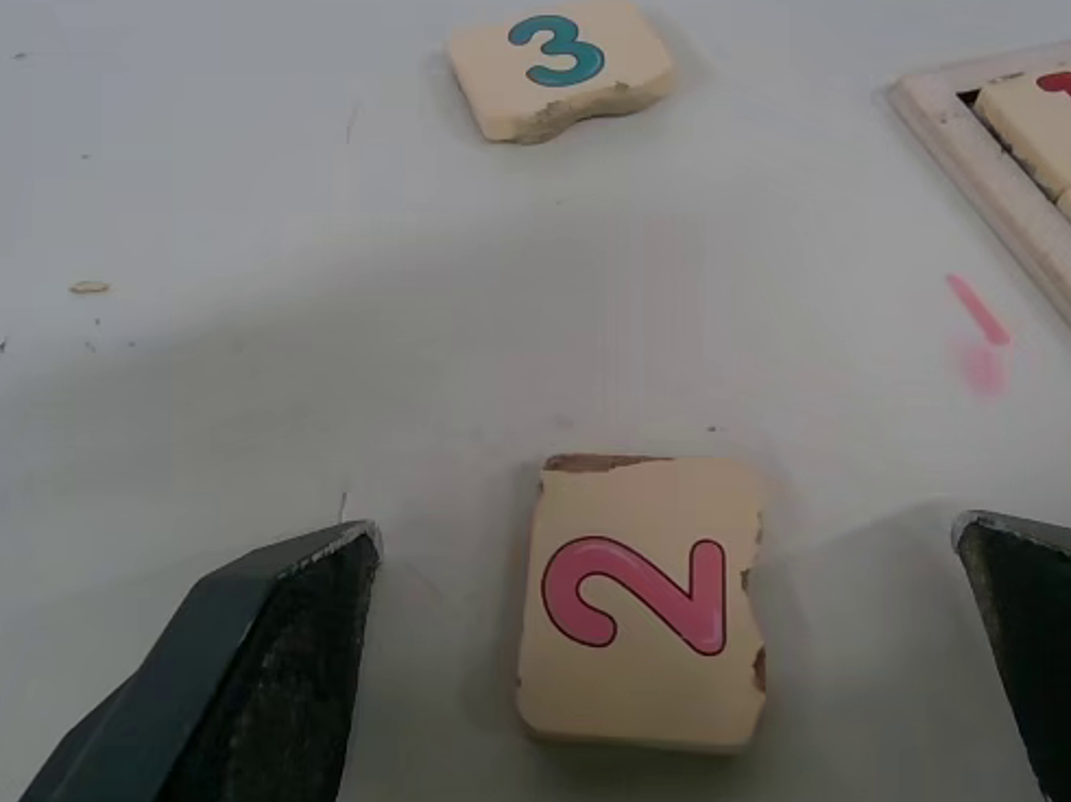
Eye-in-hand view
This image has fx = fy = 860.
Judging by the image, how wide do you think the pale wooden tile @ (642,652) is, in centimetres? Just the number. 2.6
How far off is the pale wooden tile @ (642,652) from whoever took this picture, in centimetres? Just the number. 9.6
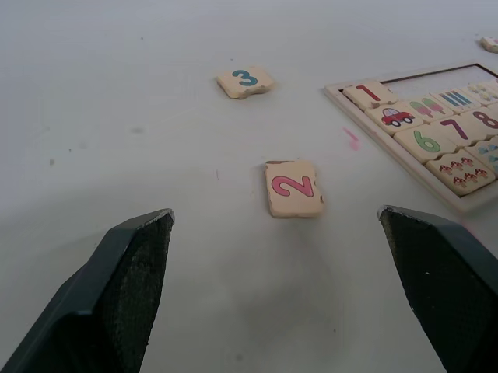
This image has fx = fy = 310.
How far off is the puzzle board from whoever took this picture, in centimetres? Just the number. 25.8
